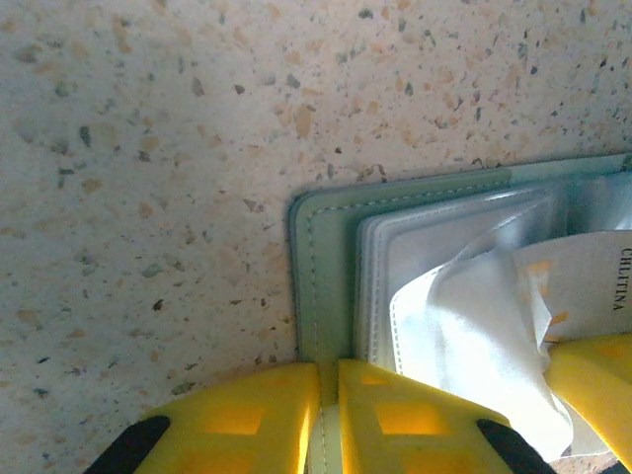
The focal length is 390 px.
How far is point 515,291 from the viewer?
0.10 m

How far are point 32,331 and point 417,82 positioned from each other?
8.7 cm

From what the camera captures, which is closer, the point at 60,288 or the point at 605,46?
the point at 60,288

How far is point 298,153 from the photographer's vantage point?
7.5 centimetres

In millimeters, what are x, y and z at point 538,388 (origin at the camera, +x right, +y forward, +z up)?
(61, 104, -42)

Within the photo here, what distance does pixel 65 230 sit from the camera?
0.205 feet

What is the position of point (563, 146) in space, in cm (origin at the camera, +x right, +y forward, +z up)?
(6.8, 10.5, 2.5)

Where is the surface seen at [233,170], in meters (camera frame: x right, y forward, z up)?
(-0.015, 0.071, 0.012)

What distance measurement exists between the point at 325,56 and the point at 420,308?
0.06 meters

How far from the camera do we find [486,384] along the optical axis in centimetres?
9.9

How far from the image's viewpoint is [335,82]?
0.241 ft

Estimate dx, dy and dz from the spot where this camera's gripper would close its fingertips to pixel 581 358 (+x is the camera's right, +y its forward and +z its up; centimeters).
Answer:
(6.7, 0.5, 0.3)

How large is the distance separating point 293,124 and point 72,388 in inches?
2.51

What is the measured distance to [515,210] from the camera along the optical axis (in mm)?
94

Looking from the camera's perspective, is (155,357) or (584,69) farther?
(584,69)

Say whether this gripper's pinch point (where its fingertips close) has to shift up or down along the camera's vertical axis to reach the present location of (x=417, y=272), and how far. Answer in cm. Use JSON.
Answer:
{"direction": "up", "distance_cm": 2.6}

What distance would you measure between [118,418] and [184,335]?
0.069 feet

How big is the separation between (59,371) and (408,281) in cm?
7.0

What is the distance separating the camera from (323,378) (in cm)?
9.0

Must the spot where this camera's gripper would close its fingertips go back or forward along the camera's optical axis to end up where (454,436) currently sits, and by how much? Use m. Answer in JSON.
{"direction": "back", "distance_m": 0.035}

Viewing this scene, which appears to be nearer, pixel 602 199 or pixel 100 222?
pixel 100 222

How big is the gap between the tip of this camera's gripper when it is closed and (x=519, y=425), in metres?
0.06

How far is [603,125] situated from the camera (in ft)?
0.36

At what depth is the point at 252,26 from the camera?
6.5cm
